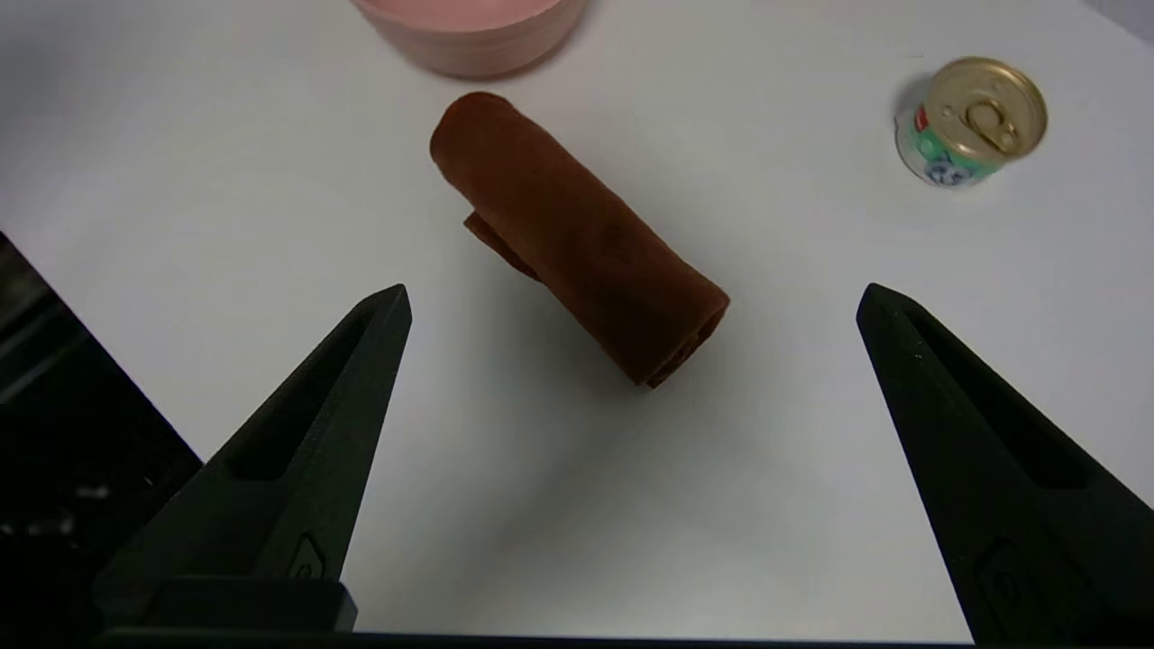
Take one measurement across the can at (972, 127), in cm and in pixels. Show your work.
True span: about 6.6 cm
Opposite edges: (940, 70), (997, 171)
Span in the image = sqrt((997 - 940)^2 + (171 - 70)^2) = 116 px
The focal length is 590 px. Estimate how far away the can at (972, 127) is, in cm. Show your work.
Distance from the camera = focal length * true span / span in the image = 590 * 6.6 / 116 = 33.6 cm
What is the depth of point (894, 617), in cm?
28.7
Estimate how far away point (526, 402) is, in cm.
31.0
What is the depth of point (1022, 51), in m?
0.382
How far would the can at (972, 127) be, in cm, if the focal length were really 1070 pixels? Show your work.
Distance from the camera = focal length * true span / span in the image = 1070 * 6.6 / 116 = 60.9 cm
